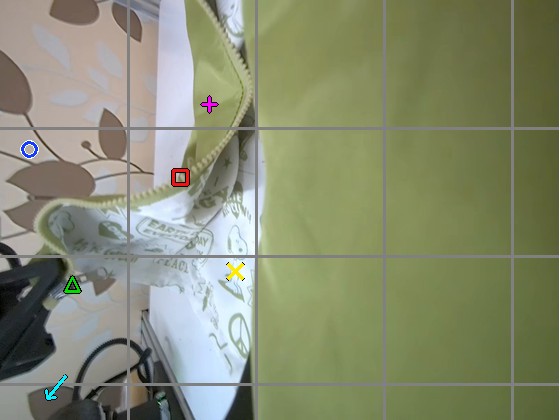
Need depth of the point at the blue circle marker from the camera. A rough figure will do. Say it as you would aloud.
forty-five centimetres
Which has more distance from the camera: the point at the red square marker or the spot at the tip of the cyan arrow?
the spot at the tip of the cyan arrow
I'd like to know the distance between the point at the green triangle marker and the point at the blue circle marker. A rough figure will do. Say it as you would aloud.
forty-six centimetres
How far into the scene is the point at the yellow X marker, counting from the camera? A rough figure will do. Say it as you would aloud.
twenty centimetres
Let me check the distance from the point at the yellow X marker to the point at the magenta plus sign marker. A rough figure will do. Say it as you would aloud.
thirteen centimetres
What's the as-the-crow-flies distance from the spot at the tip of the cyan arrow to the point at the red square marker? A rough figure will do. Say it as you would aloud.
sixty-seven centimetres
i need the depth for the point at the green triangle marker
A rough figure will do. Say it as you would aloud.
nineteen centimetres
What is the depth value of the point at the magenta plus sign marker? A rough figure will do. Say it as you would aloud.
nineteen centimetres
